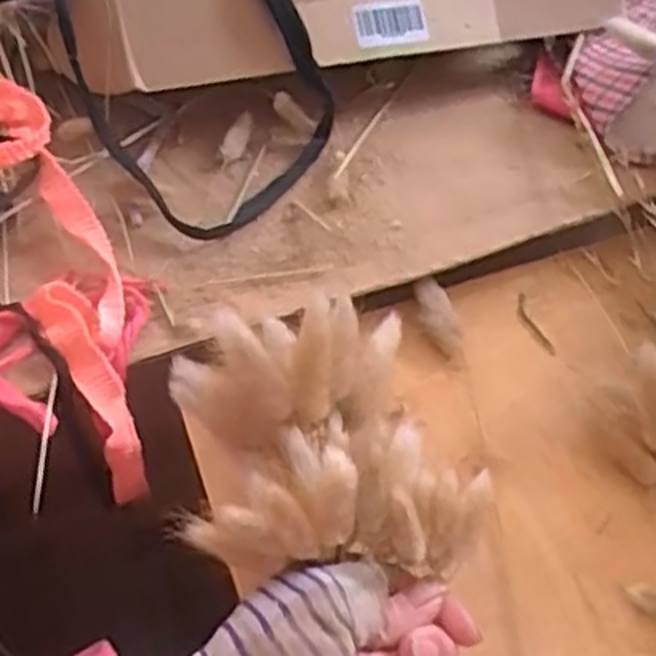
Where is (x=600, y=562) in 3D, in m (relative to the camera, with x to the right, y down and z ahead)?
(0.129, 0.110, 0.429)

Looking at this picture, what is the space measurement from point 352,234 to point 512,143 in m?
0.137

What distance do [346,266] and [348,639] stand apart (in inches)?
8.60

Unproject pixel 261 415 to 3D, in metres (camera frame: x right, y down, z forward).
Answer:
(-0.028, 0.037, 0.386)

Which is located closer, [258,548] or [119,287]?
[258,548]

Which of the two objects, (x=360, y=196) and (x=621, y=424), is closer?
(x=621, y=424)

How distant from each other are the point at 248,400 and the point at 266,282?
0.129m

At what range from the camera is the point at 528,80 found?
0.604m

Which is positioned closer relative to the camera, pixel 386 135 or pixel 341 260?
pixel 341 260

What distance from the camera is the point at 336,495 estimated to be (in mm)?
351

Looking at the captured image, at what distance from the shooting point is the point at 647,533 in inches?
17.24

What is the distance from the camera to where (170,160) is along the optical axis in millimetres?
579

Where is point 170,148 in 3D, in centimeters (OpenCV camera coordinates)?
(-10.5, -12.0, 58.3)

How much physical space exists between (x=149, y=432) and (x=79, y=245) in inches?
6.51

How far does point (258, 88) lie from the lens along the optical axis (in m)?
0.566

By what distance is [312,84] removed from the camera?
568 millimetres

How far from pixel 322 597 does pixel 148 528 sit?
38.4cm

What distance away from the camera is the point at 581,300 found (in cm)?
52.4

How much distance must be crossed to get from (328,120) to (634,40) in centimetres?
19.9

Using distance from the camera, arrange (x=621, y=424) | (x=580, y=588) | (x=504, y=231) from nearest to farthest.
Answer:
(x=580, y=588) < (x=621, y=424) < (x=504, y=231)

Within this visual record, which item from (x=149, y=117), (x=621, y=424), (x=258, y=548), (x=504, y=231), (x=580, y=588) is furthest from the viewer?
(x=149, y=117)

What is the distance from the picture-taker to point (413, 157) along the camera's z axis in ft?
1.868

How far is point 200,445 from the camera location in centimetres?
45.9
